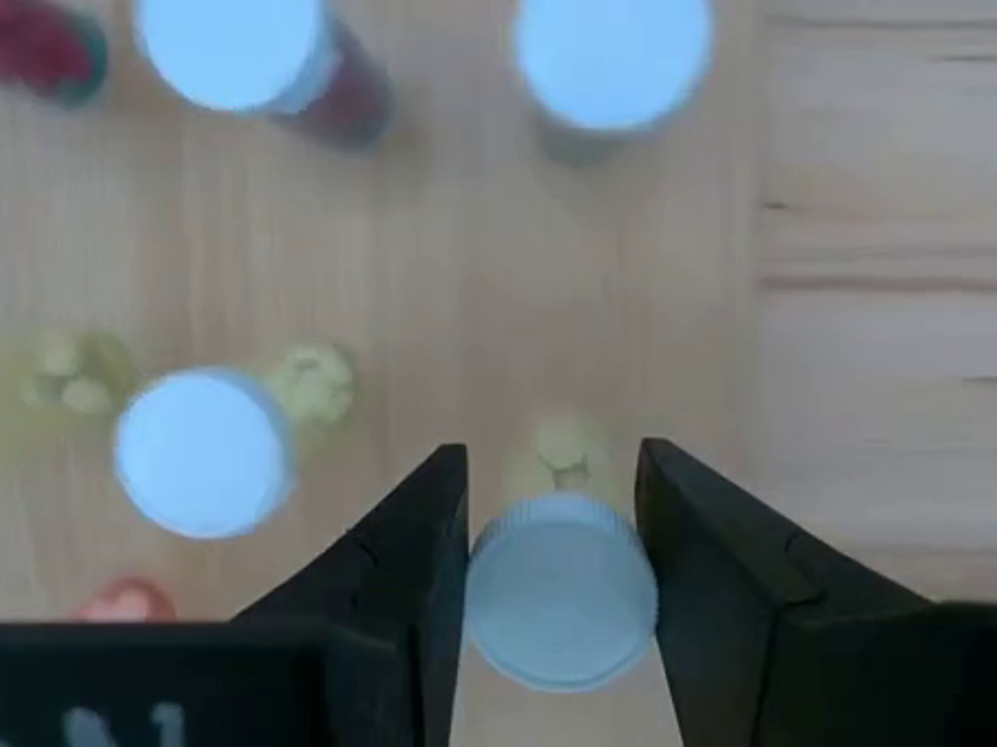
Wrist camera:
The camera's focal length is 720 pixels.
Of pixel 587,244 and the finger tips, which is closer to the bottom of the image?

the finger tips

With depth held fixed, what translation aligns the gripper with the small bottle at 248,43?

left 4 centimetres, up 6 centimetres

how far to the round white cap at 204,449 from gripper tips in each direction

left 5 centimetres, up 0 centimetres, forward 0 centimetres

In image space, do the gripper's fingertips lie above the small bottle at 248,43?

no

